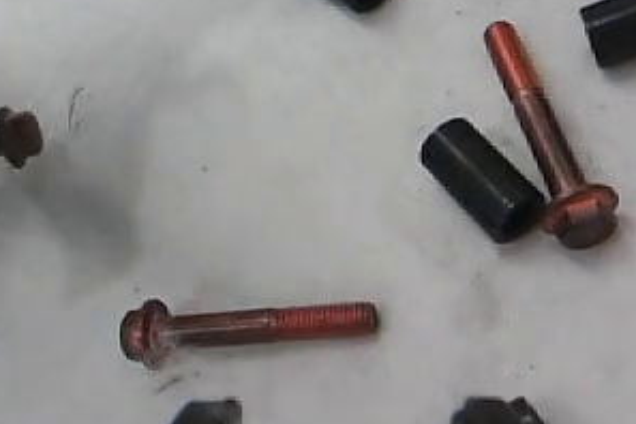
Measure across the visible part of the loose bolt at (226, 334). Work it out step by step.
Real size ≈ 7.4 cm
Edges: (120, 334), (377, 334)
Size in the image = 377 - 120 = 257 px
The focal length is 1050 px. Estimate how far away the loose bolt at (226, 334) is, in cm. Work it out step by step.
Distance = focal length × real size / size in the image = 1050 × 7.4 / 257 = 30.2 cm
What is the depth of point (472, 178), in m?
0.281
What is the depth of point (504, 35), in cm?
30.3
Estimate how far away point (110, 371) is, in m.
0.316
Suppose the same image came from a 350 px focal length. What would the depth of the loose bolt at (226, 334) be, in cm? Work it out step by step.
Distance = focal length × real size / size in the image = 350 × 7.4 / 257 = 10.1 cm
